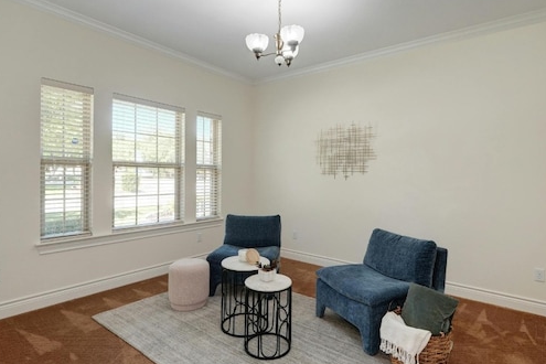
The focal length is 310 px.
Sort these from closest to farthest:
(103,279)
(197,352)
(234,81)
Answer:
(197,352)
(103,279)
(234,81)

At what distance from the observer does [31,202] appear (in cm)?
296

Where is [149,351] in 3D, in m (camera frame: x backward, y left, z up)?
(-2.30, 0.88, -1.22)

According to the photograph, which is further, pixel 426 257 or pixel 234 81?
pixel 234 81

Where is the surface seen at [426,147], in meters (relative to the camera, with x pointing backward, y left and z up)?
(-3.46, -1.74, 0.39)

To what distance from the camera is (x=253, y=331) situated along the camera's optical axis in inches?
101

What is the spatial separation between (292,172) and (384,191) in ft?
4.72

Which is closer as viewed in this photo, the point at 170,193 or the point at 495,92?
the point at 495,92

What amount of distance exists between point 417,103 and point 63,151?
380 centimetres

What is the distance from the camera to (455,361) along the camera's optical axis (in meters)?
2.17

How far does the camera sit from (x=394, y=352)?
2058mm

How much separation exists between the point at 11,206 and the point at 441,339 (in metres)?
3.57

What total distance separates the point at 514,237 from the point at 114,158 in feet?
13.9

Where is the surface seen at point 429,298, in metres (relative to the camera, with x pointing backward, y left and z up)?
(-2.05, -1.05, -0.78)

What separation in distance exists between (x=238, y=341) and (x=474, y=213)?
8.63ft

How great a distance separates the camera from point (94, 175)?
336 cm

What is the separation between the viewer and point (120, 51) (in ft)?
11.6

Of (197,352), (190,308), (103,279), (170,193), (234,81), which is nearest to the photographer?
(197,352)

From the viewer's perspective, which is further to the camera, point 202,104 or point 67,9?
point 202,104

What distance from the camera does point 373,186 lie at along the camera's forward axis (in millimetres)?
3878

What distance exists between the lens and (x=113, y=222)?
3.55 meters

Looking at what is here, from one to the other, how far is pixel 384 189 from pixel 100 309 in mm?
3264

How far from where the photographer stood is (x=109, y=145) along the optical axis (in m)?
3.48
